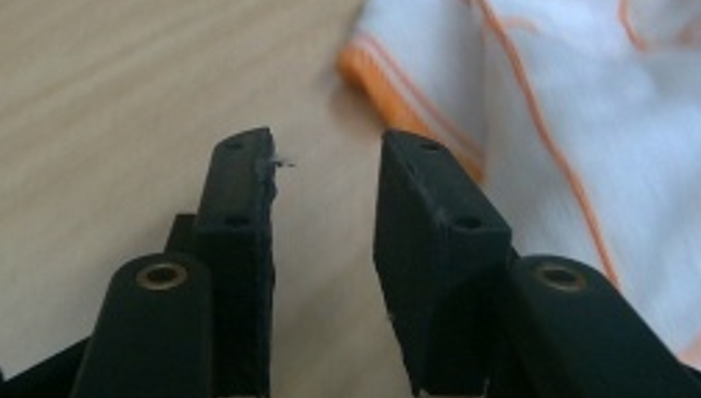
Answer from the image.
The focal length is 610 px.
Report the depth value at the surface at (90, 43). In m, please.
0.160m.
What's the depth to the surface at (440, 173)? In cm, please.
9.2cm.
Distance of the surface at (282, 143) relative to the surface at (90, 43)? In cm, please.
6.4cm.
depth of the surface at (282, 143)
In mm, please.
152mm.
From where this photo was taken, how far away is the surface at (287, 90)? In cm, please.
15.9cm.
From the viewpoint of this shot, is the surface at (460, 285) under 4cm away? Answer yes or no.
No.
